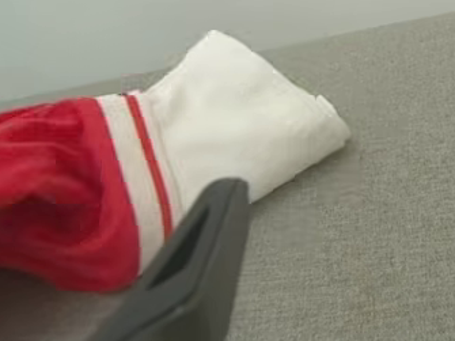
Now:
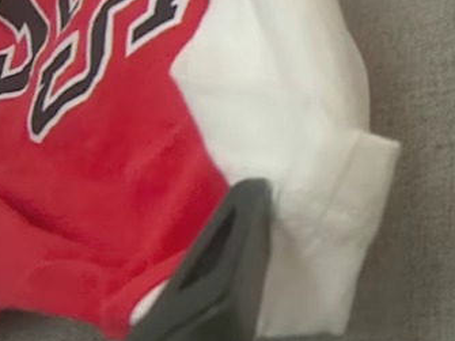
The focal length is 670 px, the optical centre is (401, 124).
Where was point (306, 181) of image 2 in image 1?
out of view
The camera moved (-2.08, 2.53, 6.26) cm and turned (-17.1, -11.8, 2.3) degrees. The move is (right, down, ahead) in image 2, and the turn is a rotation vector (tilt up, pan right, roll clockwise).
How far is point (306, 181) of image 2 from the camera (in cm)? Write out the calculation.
Match in image 1: out of view, so can't triangulate
Depth ~ 11.5 cm
